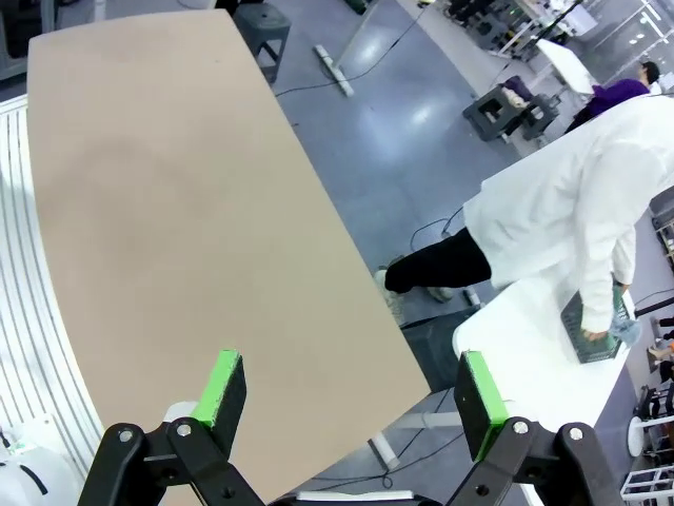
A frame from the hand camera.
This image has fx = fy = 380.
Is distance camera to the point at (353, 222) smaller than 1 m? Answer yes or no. no
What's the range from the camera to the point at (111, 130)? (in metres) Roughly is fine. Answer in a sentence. The point at (111, 130) has a depth from the camera of 0.7 m.
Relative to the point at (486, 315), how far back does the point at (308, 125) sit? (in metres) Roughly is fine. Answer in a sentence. Measured from the camera, the point at (308, 125) sits behind the point at (486, 315) by 1.2 m.
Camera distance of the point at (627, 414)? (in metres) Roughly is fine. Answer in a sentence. The picture puts the point at (627, 414) at a depth of 2.6 m.
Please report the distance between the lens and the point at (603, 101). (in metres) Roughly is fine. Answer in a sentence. Judging by eye, the point at (603, 101) is 2.7 m from the camera.
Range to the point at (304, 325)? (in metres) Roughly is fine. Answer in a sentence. The depth of the point at (304, 325) is 0.7 m.
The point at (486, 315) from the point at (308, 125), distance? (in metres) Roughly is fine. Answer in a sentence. The estimated distance from the point at (308, 125) to the point at (486, 315) is 1.6 m.
